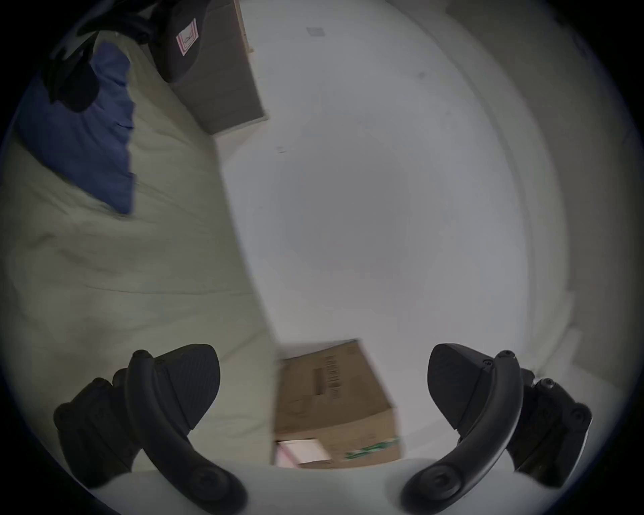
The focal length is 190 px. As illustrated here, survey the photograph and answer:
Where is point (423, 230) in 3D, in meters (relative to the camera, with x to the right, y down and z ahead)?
(0.622, -0.169, 1.057)

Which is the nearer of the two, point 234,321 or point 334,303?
point 234,321

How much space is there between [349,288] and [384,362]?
0.607 metres

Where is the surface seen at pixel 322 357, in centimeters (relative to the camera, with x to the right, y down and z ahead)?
(0.3, 58.4, 101.8)

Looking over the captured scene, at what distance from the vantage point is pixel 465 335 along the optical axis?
1.120m

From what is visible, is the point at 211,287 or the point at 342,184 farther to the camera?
the point at 342,184

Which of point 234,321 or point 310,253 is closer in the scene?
point 234,321

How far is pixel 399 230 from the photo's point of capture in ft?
3.471

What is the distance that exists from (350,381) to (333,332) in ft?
1.256

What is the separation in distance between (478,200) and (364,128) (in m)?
0.959

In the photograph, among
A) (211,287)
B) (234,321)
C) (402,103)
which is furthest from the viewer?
(402,103)

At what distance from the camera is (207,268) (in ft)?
1.684

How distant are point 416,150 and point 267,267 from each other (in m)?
1.193

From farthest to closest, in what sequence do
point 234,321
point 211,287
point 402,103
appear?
point 402,103 → point 234,321 → point 211,287

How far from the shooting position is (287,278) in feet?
3.532

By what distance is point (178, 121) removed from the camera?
428mm

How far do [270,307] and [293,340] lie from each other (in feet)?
0.835

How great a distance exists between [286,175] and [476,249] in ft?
4.476

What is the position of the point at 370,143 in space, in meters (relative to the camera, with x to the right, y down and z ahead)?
(0.296, -0.699, 1.005)

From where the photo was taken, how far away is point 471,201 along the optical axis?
1.039m

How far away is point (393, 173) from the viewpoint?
1025 mm

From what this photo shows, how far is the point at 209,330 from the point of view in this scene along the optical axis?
0.429m

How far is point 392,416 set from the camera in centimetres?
52.3
